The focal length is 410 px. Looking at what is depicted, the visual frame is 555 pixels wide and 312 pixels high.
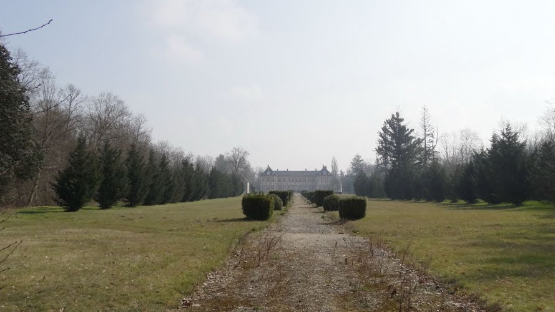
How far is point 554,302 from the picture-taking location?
631cm

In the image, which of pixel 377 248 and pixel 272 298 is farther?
pixel 377 248

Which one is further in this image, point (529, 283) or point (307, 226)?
point (307, 226)

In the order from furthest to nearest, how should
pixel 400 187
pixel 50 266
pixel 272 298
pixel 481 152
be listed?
1. pixel 400 187
2. pixel 481 152
3. pixel 50 266
4. pixel 272 298

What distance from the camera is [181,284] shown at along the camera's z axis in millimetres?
7804

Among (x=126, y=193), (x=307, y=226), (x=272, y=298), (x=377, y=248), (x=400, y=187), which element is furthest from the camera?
(x=400, y=187)

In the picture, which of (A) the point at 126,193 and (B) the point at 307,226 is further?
(A) the point at 126,193

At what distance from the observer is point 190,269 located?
9.06m

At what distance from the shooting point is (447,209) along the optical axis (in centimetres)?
3403

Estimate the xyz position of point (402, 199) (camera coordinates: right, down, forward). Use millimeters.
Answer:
(18509, 6500, 60941)

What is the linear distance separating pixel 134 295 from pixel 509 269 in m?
7.50

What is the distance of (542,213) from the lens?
26.6m

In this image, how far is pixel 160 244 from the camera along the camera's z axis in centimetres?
1261

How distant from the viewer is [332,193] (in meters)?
33.9

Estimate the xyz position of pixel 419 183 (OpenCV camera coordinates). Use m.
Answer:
(19.49, 3.81, 56.57)

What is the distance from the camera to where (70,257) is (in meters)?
9.92

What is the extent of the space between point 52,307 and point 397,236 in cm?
1183

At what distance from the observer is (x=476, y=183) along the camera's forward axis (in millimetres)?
41135

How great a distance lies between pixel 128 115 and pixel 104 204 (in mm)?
25493

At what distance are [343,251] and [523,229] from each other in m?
9.12

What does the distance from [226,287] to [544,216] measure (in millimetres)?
22708

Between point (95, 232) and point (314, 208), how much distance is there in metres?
23.0

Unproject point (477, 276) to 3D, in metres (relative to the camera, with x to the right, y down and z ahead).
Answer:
(3.95, 2.38, 8.13)
